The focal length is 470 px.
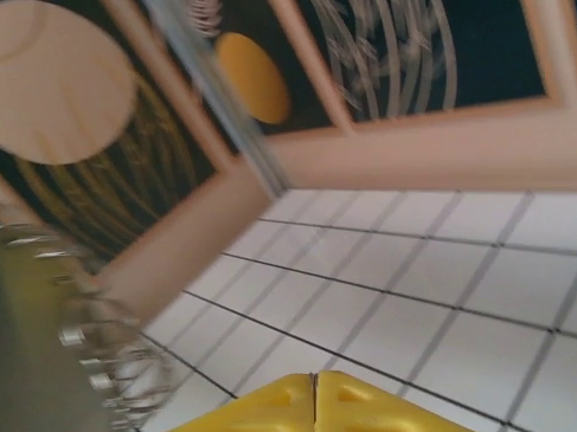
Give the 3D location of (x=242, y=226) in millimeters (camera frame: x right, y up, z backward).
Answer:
(-95, -23, -977)

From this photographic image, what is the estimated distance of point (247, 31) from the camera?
782 mm

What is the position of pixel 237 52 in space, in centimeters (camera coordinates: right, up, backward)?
(-8.9, 28.8, -83.4)

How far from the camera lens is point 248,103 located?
0.918m

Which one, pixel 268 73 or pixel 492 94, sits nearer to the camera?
pixel 492 94

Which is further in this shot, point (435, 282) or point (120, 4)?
point (120, 4)

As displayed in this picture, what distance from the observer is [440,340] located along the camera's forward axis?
1.531 feet

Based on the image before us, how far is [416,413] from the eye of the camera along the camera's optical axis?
0.071 metres

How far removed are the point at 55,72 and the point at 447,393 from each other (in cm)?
73.7

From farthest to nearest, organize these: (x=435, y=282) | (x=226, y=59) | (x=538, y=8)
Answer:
(x=226, y=59) → (x=435, y=282) → (x=538, y=8)

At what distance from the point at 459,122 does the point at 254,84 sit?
15.72 inches

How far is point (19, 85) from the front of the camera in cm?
73.6

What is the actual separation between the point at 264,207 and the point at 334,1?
0.481 meters

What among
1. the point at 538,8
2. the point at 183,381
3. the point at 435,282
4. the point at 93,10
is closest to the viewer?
the point at 538,8

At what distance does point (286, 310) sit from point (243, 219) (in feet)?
1.210

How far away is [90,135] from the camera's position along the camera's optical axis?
0.801m

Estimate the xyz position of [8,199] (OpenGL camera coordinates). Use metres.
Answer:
(-0.431, 0.025, -0.734)

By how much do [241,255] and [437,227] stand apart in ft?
1.208

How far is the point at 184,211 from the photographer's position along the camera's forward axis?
2.961 ft

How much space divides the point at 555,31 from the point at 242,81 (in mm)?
552

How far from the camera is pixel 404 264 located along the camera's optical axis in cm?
59.1

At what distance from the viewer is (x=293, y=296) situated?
0.660 meters

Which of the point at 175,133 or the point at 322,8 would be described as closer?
the point at 322,8
